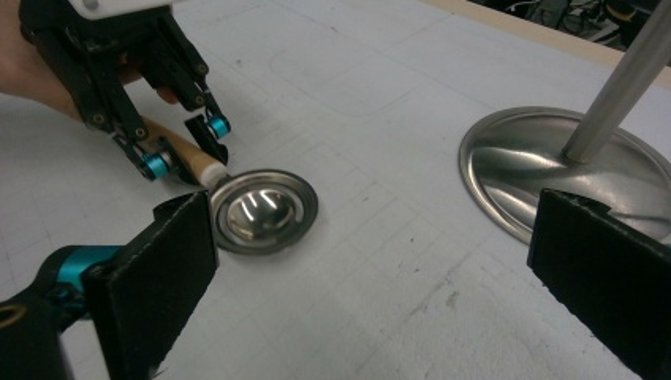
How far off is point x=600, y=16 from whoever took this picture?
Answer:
Approximately 156.6 centimeters.
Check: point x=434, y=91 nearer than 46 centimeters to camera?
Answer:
Yep.
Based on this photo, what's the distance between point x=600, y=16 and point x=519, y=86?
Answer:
roughly 178.0 centimeters
